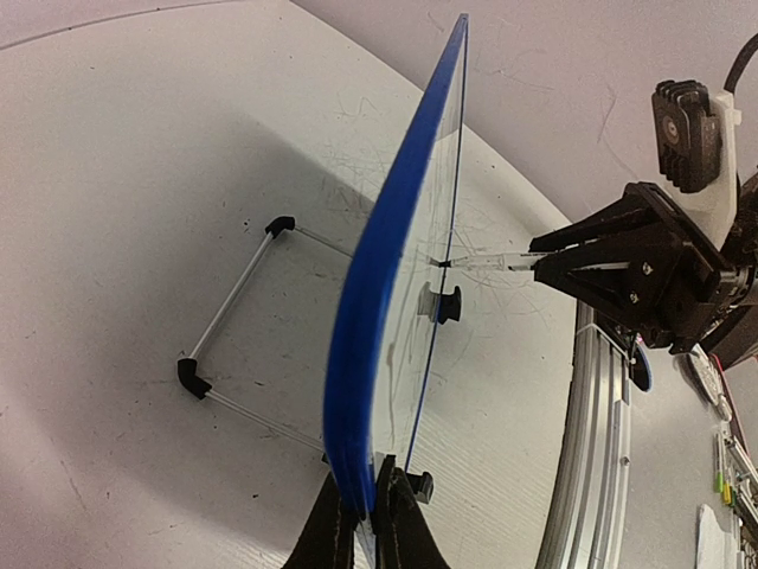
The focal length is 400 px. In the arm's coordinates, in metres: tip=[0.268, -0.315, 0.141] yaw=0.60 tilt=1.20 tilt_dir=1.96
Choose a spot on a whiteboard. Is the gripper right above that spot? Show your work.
Whiteboard: at (391, 273)
Where the gripper would land: (250, 518)
Offset right in the picture ≈ -0.028 m (as if seen from straight overhead; perspective puts the point's pixel right of the landing spot)
Offset up in the picture ≈ 0.013 m
Picture right, in the arm's axes = (cos(yaw), sin(yaw)) = (cos(0.60), sin(0.60)) = (0.825, 0.565)
Picture up, in the arm's axes = (-sin(yaw), cos(yaw)) = (-0.565, 0.825)
Move = offset right × picture right + offset up × picture up = -0.028 × (0.825, 0.565) + 0.013 × (-0.565, 0.825) = (-0.030, -0.005) m
Goal = tip + move = (0.268, -0.315) + (-0.030, -0.005) = (0.238, -0.320) m
Length of the move = √((-0.030)² + (-0.005)²) = 0.030 m
Lined up (within 0.02 m)? 0.030 ≥ 0.02, so no
